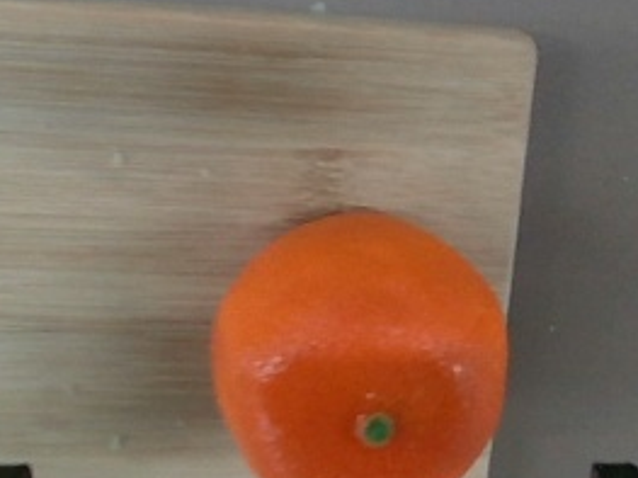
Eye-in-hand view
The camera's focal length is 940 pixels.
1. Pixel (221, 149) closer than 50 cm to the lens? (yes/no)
yes
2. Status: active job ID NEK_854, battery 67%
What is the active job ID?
The active job ID is NEK_854.
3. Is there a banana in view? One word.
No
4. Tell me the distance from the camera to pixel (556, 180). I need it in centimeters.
27.7
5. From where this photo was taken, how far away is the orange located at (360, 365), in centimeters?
21.7
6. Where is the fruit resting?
On the wooden board
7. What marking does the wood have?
The wood has streaky grain lines running across it.
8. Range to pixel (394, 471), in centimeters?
22.6
